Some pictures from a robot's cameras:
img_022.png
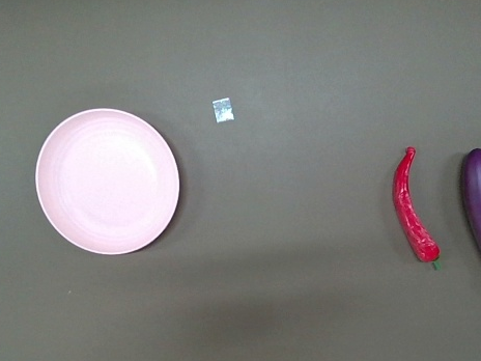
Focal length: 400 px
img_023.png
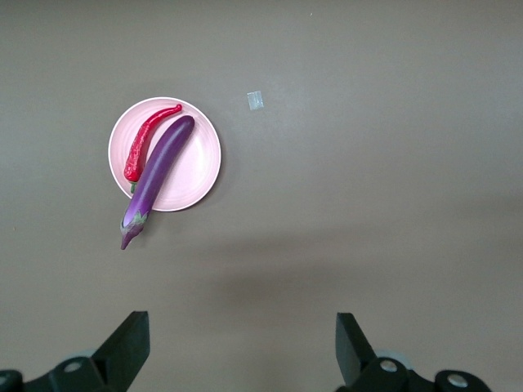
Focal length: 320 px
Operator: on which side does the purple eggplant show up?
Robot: left
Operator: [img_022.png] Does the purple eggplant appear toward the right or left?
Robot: right
